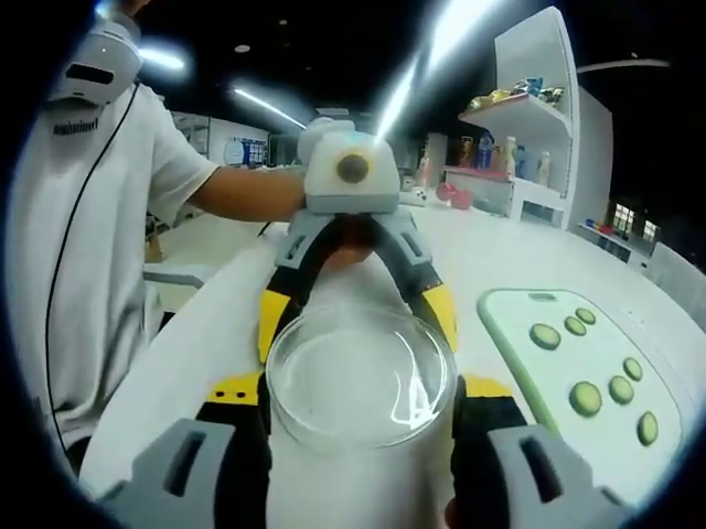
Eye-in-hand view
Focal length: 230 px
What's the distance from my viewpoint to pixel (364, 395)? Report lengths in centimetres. Approximately 11.4 cm
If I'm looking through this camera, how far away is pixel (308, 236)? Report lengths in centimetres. Approximately 17.5 cm
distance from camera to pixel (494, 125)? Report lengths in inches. Approximately 39.5 in
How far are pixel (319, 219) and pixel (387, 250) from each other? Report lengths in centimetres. Approximately 6.1 cm
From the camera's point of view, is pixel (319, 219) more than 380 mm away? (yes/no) No
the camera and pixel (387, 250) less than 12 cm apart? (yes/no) No
